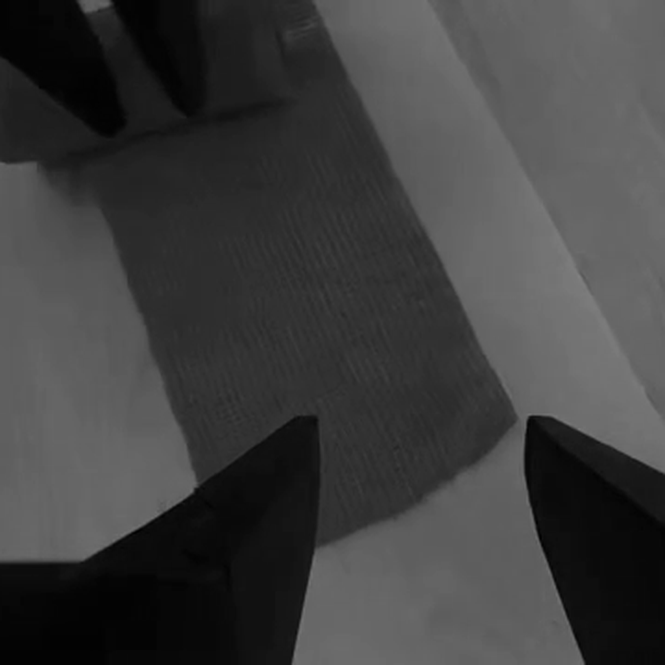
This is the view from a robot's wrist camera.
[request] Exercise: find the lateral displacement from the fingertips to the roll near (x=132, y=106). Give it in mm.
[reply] Left 86 millimeters
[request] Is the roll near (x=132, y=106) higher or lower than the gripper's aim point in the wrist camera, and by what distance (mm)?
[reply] Up 57 millimeters
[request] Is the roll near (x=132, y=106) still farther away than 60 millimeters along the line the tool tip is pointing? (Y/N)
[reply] Y
